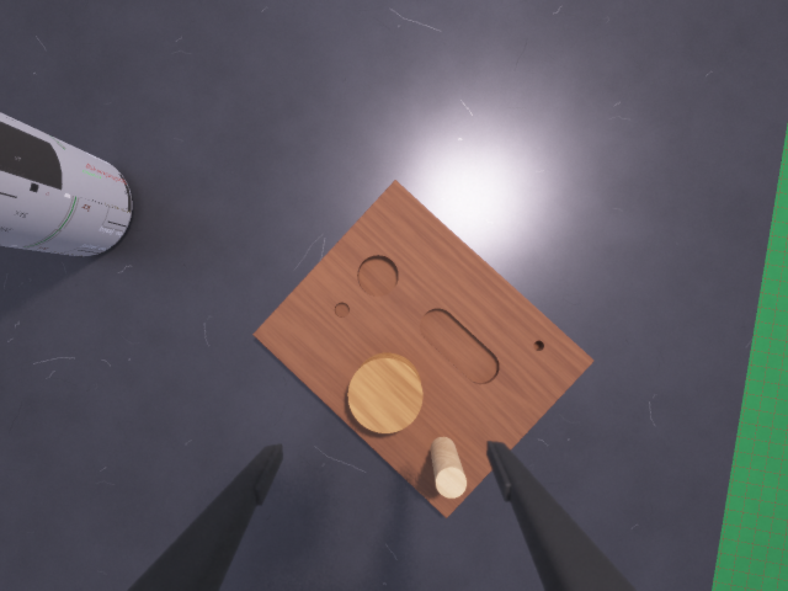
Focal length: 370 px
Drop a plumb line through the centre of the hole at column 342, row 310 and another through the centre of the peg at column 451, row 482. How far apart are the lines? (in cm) 10.5 centimetres.
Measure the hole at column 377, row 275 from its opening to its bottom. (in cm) 0.6 centimetres.
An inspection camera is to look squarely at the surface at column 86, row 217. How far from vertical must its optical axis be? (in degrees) 90 degrees.
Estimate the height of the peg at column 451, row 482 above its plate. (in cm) 4.1 centimetres.
